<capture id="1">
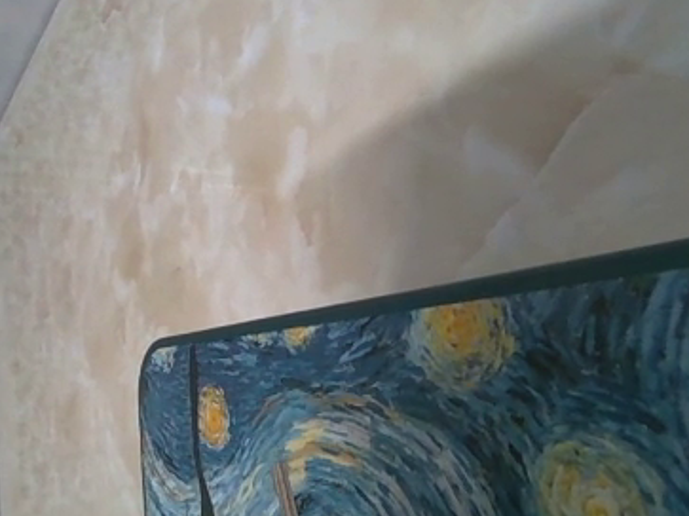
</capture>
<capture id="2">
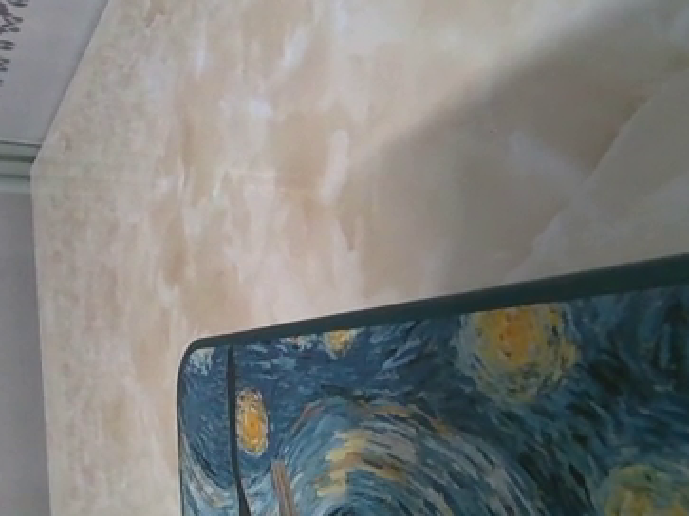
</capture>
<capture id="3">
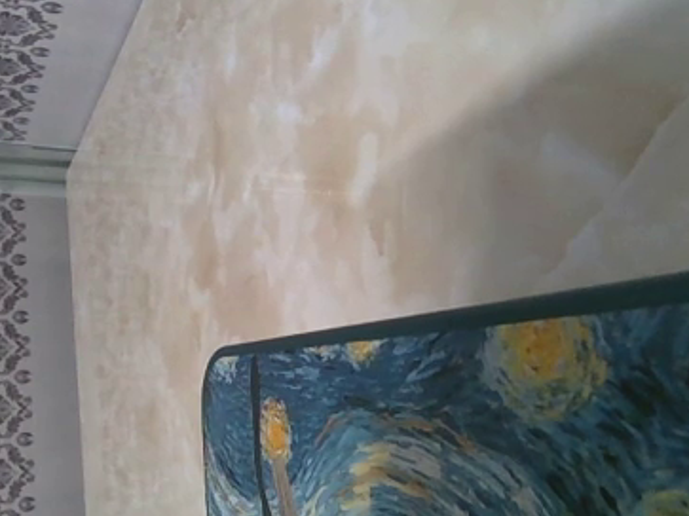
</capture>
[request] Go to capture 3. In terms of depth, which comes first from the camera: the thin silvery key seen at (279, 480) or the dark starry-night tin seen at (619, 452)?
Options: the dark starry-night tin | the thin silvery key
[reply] the dark starry-night tin
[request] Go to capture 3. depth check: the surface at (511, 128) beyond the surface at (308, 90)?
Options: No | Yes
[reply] No
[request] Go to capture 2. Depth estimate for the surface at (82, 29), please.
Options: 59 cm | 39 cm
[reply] 59 cm
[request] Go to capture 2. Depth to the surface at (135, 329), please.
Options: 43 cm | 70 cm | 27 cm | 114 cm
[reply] 43 cm
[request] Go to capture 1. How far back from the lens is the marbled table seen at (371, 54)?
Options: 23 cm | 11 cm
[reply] 23 cm
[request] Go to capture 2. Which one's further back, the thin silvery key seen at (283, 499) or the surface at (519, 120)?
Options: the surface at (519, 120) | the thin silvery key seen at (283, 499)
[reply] the surface at (519, 120)
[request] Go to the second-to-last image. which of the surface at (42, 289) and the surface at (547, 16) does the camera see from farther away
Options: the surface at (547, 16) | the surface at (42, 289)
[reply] the surface at (42, 289)
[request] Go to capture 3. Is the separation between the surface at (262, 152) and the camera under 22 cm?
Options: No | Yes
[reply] No
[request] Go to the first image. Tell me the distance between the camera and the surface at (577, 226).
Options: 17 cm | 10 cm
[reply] 17 cm
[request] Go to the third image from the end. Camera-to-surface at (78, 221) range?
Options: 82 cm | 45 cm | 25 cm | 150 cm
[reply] 45 cm
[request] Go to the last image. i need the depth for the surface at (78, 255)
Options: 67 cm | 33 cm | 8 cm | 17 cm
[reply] 67 cm
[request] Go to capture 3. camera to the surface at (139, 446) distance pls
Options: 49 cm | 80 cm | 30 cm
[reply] 49 cm
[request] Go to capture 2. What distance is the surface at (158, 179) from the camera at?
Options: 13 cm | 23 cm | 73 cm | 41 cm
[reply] 41 cm
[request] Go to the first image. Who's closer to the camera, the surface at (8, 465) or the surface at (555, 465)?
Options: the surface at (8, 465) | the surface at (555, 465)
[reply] the surface at (555, 465)
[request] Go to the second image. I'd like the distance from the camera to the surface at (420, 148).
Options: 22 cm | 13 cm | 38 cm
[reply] 22 cm
